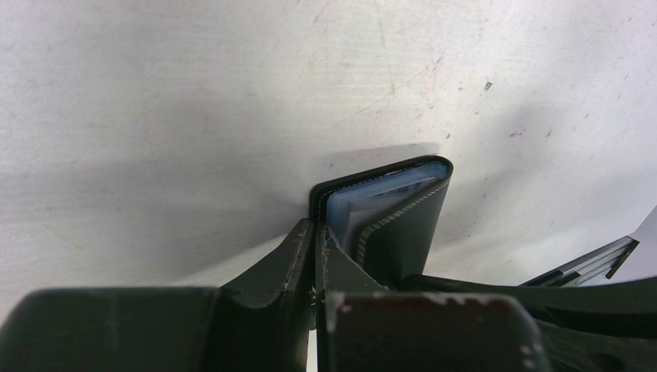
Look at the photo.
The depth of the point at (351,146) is 0.144 meters.
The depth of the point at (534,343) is 0.030 meters.
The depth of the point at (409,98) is 0.147 meters.
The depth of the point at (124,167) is 0.102 meters.
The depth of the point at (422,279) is 0.170 meters.
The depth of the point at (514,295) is 0.153 meters.
